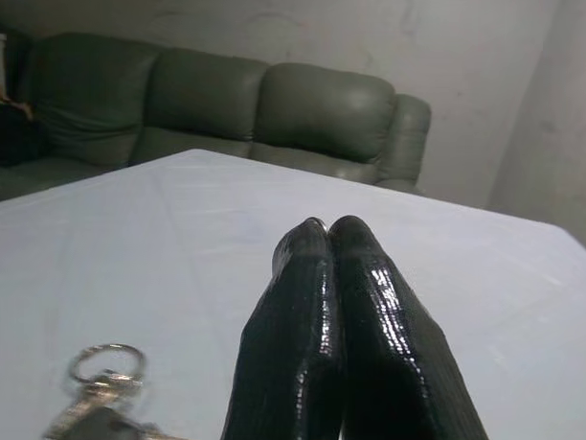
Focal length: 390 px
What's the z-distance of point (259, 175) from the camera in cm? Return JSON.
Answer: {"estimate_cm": 83.5}
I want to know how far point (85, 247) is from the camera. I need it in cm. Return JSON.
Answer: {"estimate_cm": 38.5}
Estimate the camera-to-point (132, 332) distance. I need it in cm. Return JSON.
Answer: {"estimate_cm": 28.2}
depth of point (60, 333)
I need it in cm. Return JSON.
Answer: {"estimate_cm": 27.0}
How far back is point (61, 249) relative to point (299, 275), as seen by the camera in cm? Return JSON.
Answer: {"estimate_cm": 30.5}
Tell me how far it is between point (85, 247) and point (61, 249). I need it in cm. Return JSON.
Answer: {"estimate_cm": 2.0}
